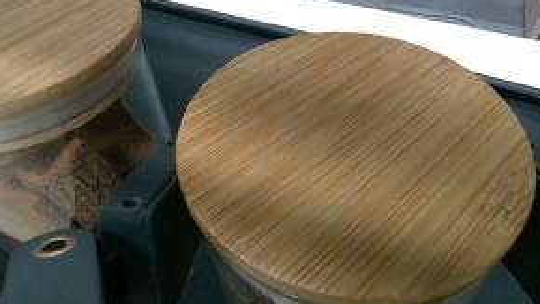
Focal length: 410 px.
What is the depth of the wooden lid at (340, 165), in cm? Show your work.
Physical span: about 5.5 cm
Opposite edges: (184, 114), (521, 226)
Span in the image = sqrt((521 - 184)^2 + (226 - 114)^2) = 355 px
Depth = focal length * physical span / span in the image = 410 * 5.5 / 355 = 6.4 cm
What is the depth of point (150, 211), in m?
0.063
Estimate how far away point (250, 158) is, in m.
0.063
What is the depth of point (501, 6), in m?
1.662
